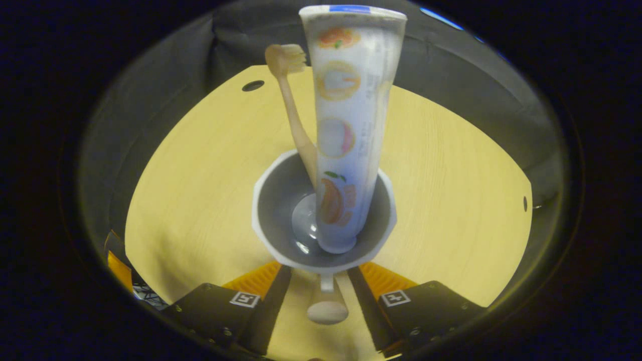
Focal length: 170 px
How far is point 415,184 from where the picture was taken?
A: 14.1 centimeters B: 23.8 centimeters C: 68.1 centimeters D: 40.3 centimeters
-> B
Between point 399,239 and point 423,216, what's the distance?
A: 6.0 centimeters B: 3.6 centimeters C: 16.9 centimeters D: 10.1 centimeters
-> A
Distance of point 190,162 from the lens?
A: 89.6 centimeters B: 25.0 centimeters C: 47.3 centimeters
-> B
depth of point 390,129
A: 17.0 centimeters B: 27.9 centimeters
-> B
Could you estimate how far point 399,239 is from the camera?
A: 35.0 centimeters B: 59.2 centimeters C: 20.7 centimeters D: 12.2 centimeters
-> C
